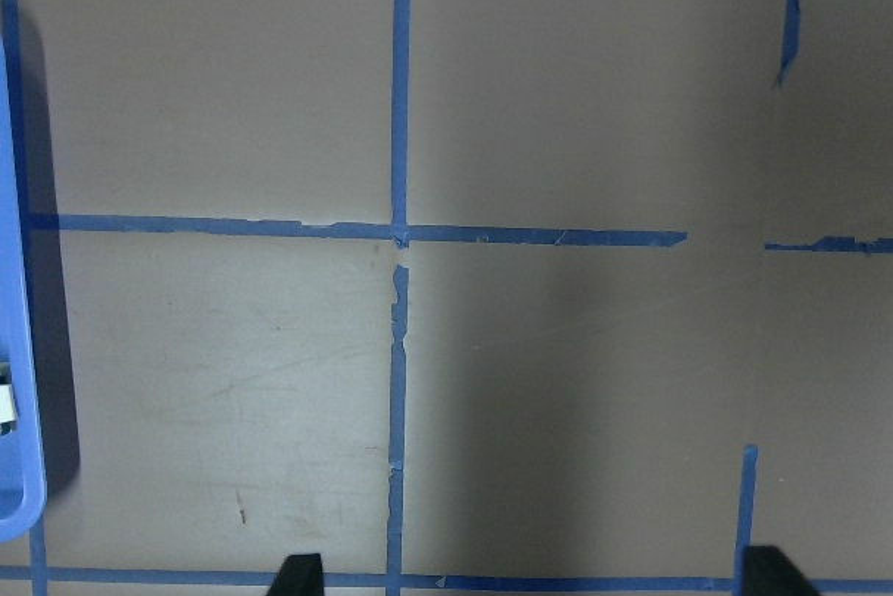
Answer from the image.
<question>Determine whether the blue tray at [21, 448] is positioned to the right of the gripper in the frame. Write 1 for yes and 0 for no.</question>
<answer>0</answer>
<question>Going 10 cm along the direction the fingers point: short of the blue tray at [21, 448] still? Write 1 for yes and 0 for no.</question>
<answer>1</answer>
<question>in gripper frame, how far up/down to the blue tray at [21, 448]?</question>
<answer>5.1 cm down</answer>
